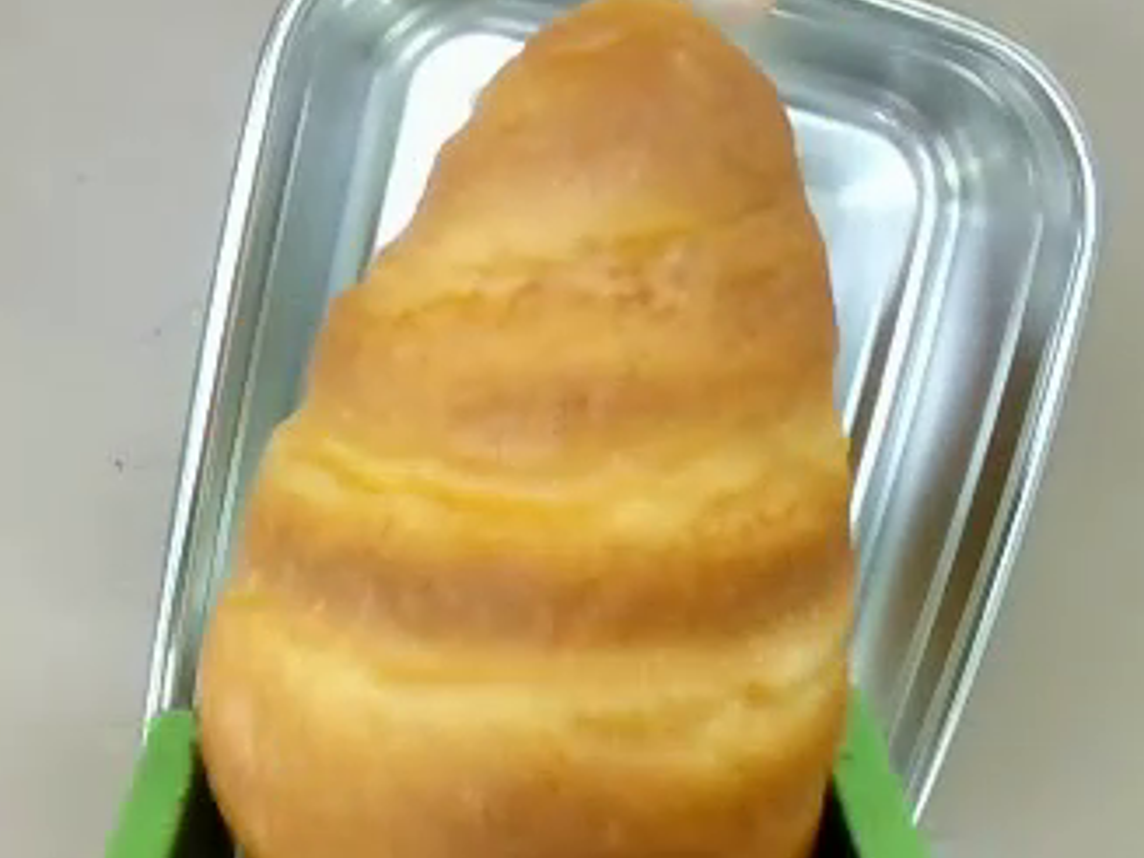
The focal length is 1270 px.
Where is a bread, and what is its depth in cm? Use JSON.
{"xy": [530, 597], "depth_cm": 9.6}
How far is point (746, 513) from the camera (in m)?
0.10
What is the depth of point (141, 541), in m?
0.25
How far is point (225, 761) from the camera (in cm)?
11.2
